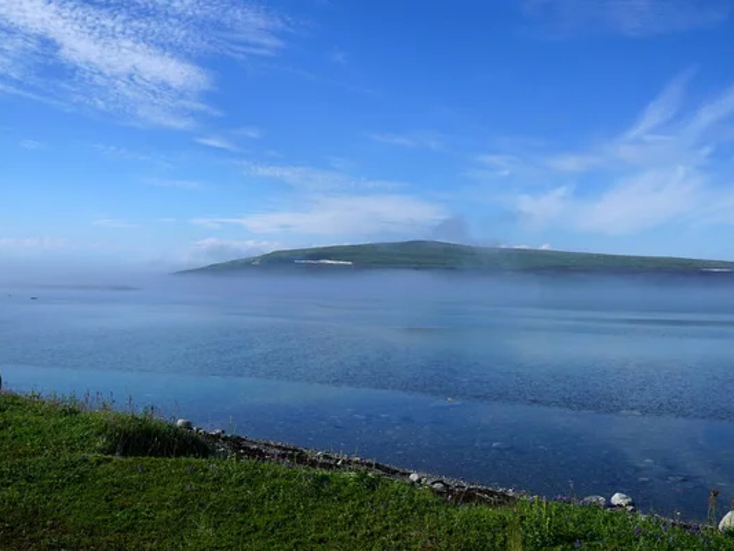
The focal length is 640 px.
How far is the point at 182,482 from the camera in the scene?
9984mm

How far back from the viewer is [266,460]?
12666mm

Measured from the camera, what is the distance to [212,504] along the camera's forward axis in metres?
9.22

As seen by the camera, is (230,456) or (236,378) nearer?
(230,456)

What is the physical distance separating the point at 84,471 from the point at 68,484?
0.48 metres

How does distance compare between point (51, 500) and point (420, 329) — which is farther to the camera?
point (420, 329)

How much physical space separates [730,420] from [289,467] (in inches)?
630

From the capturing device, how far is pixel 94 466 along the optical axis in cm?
1060

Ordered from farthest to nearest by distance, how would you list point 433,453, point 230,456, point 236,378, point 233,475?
point 236,378 → point 433,453 → point 230,456 → point 233,475

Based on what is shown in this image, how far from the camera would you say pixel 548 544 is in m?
8.03

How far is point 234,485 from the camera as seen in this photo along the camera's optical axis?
9971mm

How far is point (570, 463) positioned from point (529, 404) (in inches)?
257

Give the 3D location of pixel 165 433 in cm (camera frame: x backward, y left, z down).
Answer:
(-1315, 409, 322)

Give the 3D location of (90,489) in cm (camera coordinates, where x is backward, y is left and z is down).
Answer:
(-965, 413, 320)

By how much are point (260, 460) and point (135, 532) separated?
171 inches

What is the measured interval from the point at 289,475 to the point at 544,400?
14.9 meters

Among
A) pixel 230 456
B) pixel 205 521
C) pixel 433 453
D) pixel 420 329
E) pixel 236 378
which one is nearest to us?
pixel 205 521

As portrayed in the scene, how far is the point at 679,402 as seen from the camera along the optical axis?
75.0 ft

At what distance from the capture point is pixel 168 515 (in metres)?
8.81

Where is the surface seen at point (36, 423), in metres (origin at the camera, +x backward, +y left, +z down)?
(-13.02, 6.64, 2.98)

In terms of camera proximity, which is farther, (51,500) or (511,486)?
(511,486)

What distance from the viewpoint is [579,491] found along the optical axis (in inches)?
550

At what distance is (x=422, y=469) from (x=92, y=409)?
813cm
